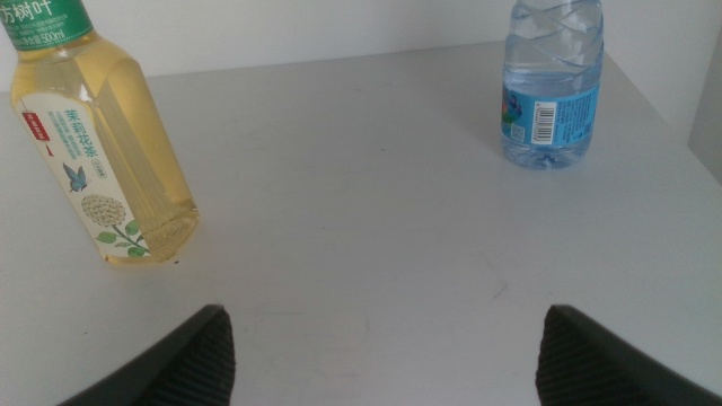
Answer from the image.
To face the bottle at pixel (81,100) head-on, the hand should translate 15.6 centimeters to the left and 2.7 centimeters up.
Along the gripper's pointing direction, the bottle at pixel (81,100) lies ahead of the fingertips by 17.4 centimeters.
